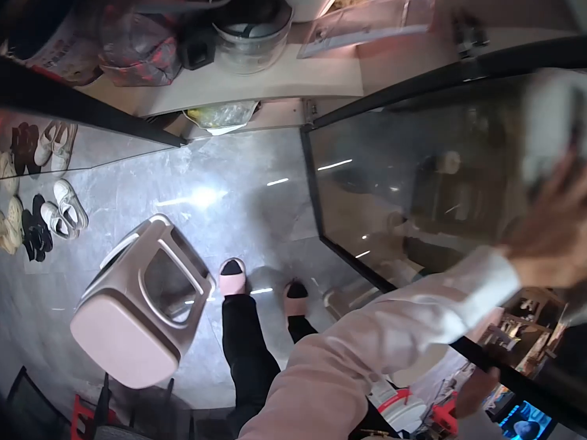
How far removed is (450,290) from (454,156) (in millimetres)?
424

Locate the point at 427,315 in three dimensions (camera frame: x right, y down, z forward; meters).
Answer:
(0.121, 0.091, 0.186)

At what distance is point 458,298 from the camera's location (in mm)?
167

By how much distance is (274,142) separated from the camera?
81.2 cm

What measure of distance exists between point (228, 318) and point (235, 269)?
0.182m

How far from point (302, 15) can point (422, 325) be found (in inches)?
18.70

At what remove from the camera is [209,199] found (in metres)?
0.811

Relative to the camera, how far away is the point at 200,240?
834 millimetres

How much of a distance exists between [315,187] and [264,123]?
0.295 m

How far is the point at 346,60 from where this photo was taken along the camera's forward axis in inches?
15.17

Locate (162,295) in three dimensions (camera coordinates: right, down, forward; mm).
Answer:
(-516, 303, 817)

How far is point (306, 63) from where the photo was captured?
37.3 cm

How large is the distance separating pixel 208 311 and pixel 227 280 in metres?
0.193

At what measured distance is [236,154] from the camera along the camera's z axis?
2.616 feet

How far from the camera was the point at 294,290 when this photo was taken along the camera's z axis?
921 mm

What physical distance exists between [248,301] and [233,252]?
0.611ft

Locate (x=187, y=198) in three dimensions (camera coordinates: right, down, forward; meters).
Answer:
(-0.372, -0.069, 0.786)

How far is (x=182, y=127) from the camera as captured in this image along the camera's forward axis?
2.339ft
